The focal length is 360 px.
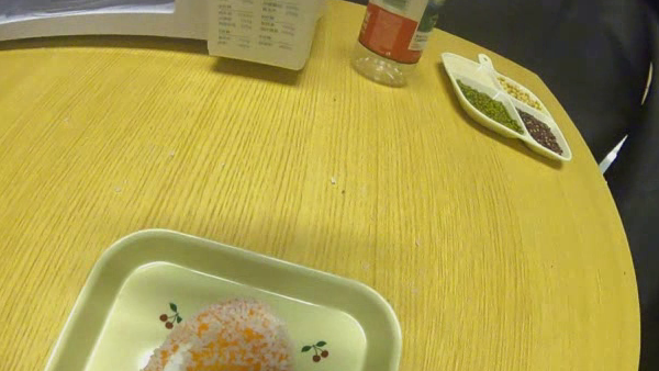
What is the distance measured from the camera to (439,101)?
348 millimetres

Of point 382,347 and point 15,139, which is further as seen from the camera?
point 15,139

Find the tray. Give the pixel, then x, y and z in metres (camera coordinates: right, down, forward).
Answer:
(365,310), at (0.021, 0.068, 0.166)

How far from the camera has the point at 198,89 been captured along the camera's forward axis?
259 millimetres

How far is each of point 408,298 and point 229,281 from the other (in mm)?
101

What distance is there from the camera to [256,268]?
16.2cm

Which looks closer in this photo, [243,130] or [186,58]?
[243,130]

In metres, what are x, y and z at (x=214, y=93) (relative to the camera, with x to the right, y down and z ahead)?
(-0.084, -0.085, 0.260)

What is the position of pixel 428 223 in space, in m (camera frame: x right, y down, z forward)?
(0.068, 0.025, 0.229)

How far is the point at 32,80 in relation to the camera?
0.752 feet

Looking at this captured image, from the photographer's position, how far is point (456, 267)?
0.699 feet

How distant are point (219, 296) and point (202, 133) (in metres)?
0.129

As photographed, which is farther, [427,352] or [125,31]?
[125,31]

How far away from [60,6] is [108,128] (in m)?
0.213

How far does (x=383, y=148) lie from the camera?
0.872ft

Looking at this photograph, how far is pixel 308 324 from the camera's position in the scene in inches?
6.27

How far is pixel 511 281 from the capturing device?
22.2 cm

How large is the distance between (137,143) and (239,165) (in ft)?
0.233
